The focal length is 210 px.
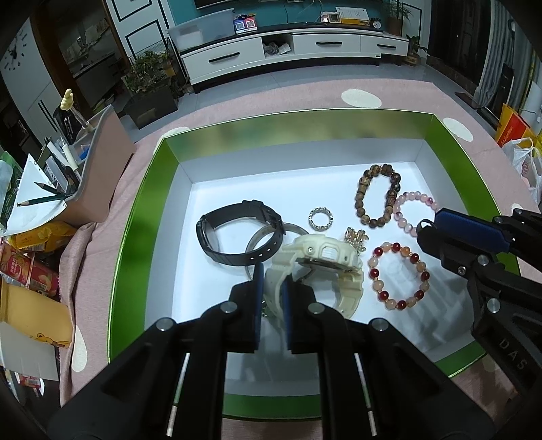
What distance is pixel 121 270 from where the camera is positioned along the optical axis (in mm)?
109

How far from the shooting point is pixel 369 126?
0.555 feet

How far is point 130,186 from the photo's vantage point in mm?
258

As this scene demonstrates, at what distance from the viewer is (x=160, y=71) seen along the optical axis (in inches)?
48.15

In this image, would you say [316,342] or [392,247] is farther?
[392,247]

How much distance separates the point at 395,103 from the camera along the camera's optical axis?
27.7 cm

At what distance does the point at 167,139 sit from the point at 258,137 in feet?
0.29

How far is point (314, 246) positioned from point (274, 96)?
301 millimetres

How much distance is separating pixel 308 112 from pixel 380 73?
1.88 m

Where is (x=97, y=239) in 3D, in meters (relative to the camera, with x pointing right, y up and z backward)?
(-0.244, -0.036, -0.217)

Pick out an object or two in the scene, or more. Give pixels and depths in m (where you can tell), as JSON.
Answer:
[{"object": "small silver ring", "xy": [320, 219]}, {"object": "cream watch", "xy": [322, 267]}, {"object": "green-walled box", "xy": [271, 135], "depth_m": 0.180}, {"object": "black watch", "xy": [236, 230], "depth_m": 0.192}, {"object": "gold-coloured trinket", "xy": [356, 238], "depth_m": 0.156}, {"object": "red-and-peach bead bracelet", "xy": [400, 276]}]

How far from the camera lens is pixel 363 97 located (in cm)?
29.5

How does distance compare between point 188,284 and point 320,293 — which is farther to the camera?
point 188,284

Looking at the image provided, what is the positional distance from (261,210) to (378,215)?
0.11m

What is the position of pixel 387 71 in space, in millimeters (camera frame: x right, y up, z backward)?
(1065, 1313, -1346)

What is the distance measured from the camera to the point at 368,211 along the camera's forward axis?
0.18 m

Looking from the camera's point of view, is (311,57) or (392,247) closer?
(392,247)

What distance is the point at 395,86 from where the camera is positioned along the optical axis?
306 millimetres
